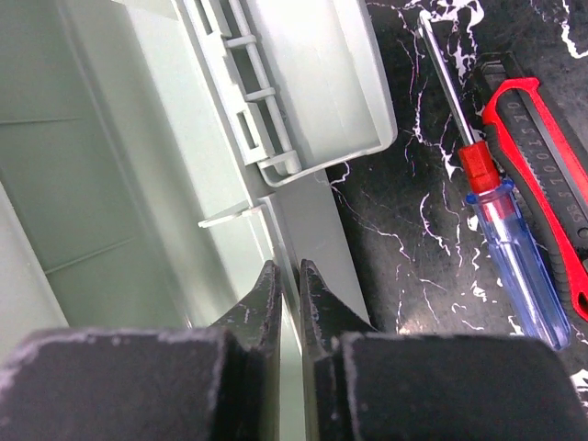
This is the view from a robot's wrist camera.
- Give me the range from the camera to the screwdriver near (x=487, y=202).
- 18.2 cm.
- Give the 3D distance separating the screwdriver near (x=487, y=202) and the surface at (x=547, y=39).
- 8.0 cm.
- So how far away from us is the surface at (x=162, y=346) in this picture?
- 3.4 cm.
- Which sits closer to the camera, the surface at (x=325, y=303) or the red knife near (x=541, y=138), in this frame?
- The surface at (x=325, y=303).
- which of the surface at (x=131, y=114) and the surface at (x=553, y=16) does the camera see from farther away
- The surface at (x=131, y=114).
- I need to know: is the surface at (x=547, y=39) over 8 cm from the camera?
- Yes.
